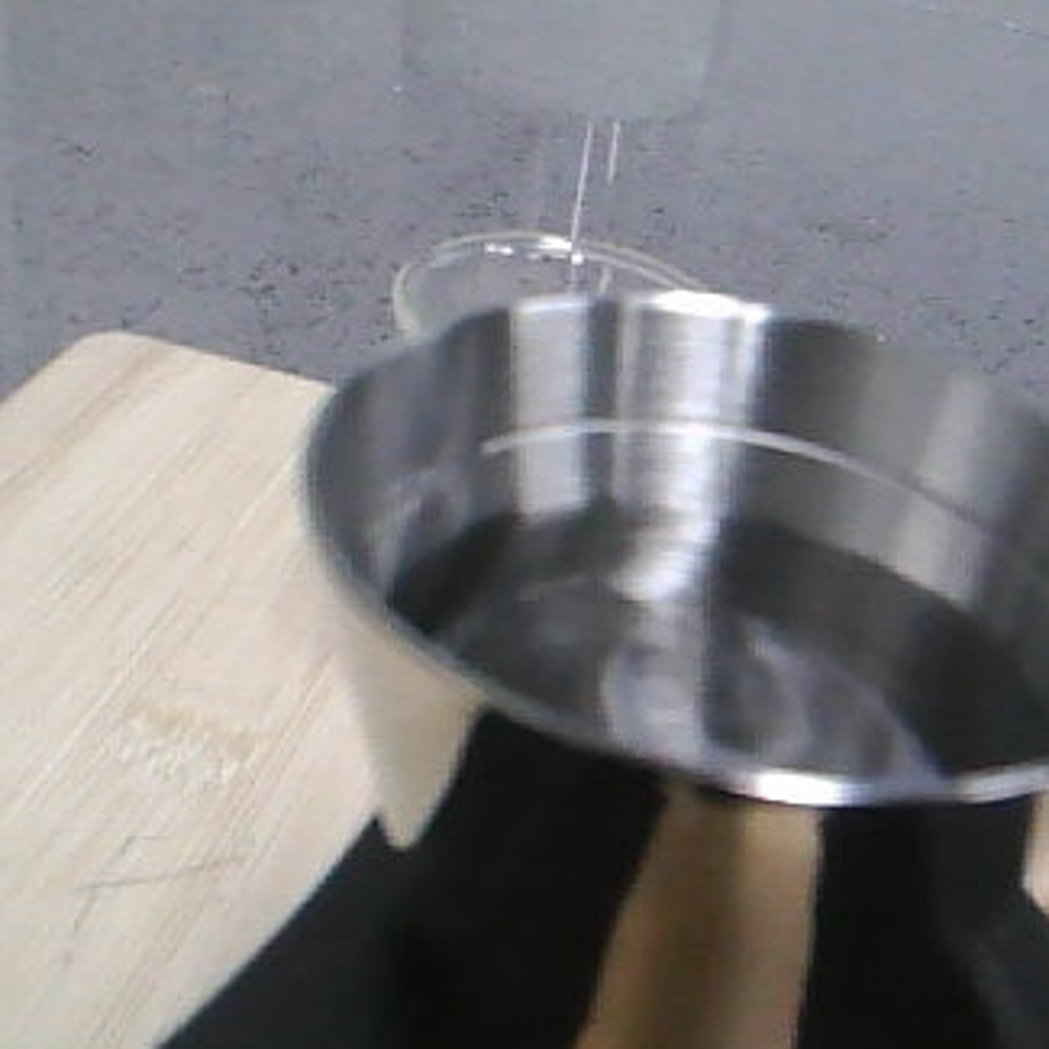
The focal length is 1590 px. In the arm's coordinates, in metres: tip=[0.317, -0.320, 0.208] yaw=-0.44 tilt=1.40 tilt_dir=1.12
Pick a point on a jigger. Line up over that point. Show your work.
Jigger: pixel (721, 589)
Where the gripper would land: (664, 888)
Offset right in the image ~ 0.001 m
Offset up in the image ~ 0.003 m
Image right, in the arm's axes = (cos(yaw), sin(yaw)) = (cos(-0.44), sin(-0.44)) = (0.905, -0.426)
Image up, in the arm's axes = (-sin(yaw), cos(yaw)) = (0.426, 0.905)
Move = offset right * image right + offset up * image up = 0.001 * (0.905, -0.426) + 0.003 * (0.426, 0.905) = (0.002, 0.002) m
Target = tip + move = (0.317, -0.320) + (0.002, 0.002) = (0.319, -0.318) m
Length of the move = sqrt(0.002**2 + 0.002**2) = 0.003 m
Lined up to begin with (within 0.02 m)? 0.003 < 0.02, so yes
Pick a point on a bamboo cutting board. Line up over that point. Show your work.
Bamboo cutting board: pixel (11, 776)
Where the gripper would land: (664, 888)
Offset right in the image ~ -0.078 m
Offset up in the image ~ 0.078 m
Image right, in the arm's axes = (cos(yaw), sin(yaw)) = (cos(-0.44), sin(-0.44)) = (0.905, -0.426)
Image up, in the arm's axes = (-sin(yaw), cos(yaw)) = (0.426, 0.905)
Move = offset right * image right + offset up * image up = -0.078 * (0.905, -0.426) + 0.078 * (0.426, 0.905) = (-0.037, 0.104) m
Target = tip + move = (0.317, -0.320) + (-0.037, 0.104) = (0.280, -0.216) m
Length of the move = sqrt((-0.037)**2 + 0.104**2) = 0.110 m
Lined up to begin with (within 0.02 m)? 0.110 >= 0.02, so no
